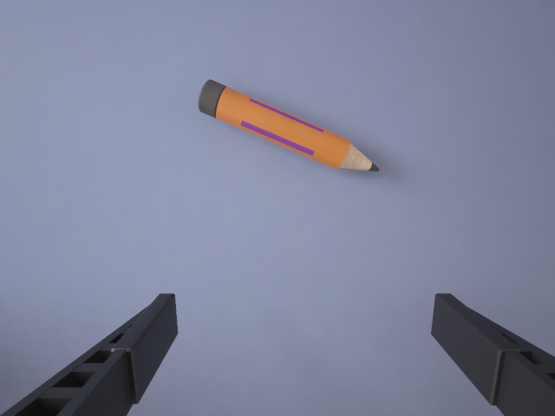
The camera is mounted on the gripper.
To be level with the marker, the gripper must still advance 52mm.
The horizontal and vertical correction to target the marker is 10mm left and 80mm up.
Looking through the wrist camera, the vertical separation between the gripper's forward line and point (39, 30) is 136mm up.
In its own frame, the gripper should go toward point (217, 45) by 47mm left and 128mm up.
